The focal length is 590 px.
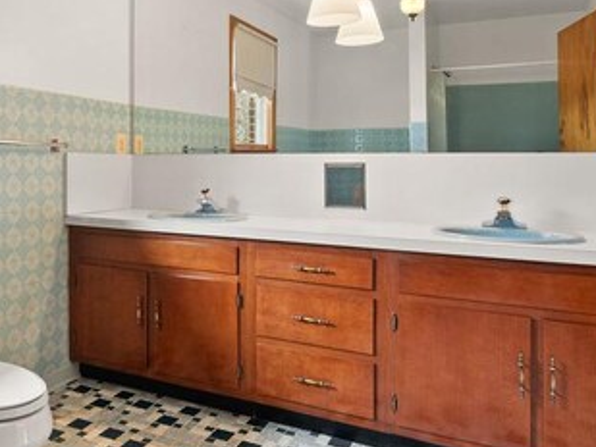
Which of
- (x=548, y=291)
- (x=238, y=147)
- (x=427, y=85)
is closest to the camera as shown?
(x=548, y=291)

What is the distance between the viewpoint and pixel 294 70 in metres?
2.58

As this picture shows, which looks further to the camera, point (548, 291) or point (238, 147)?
point (238, 147)

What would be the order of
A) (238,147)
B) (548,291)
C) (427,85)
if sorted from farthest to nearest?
(238,147)
(427,85)
(548,291)

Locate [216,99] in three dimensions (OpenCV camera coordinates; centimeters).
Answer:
(-41, -63, 289)

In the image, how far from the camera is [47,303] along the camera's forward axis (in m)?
2.51

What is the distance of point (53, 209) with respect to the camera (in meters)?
2.50

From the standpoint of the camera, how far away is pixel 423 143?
8.09 feet

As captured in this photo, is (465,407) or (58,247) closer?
(465,407)

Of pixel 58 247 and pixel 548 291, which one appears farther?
pixel 58 247

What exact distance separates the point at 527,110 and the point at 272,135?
1.02m

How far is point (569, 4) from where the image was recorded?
230 centimetres

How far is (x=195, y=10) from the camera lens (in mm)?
2916

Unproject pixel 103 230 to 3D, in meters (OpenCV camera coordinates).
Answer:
(-0.88, 0.03, 2.57)

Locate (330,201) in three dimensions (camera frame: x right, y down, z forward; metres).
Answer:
(0.13, -0.10, 2.67)

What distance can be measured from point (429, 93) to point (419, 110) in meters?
0.08

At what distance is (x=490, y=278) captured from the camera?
6.82ft

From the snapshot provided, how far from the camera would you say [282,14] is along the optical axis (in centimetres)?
263

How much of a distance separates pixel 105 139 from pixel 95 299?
0.79 meters

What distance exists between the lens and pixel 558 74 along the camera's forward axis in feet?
7.50

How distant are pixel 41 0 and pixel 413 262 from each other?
186 cm

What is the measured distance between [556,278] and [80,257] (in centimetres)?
188

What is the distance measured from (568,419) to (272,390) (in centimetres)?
96
